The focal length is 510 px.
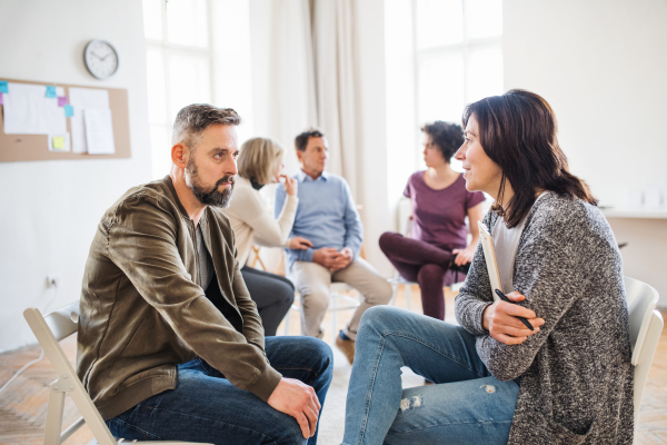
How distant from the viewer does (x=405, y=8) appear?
4738 millimetres

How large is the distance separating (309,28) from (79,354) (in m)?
4.13

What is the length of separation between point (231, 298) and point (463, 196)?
1.73 meters

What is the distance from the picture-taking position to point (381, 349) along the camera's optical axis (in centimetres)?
130

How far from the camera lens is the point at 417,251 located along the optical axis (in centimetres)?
268

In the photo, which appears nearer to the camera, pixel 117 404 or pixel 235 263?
pixel 117 404

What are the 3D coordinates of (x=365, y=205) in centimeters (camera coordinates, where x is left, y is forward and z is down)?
(-29, 476, -16)

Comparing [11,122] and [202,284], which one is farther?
[11,122]

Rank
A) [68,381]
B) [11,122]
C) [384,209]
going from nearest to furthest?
1. [68,381]
2. [11,122]
3. [384,209]

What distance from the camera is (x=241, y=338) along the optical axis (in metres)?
1.16

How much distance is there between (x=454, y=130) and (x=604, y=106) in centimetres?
159

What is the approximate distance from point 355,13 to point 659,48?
8.07 ft

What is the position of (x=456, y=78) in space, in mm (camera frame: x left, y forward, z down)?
(-1151, 4793, -1349)

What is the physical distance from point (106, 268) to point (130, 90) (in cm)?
281

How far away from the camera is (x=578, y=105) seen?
3.78 meters

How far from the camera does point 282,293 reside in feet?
8.36

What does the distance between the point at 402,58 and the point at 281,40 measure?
1139mm

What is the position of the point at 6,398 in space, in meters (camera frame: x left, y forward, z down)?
(1.56, 2.43, 0.84)

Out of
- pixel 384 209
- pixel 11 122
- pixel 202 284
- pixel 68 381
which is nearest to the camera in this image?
pixel 68 381

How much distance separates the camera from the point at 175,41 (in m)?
4.59

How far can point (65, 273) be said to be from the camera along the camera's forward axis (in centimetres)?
341

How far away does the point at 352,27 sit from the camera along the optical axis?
4715 millimetres
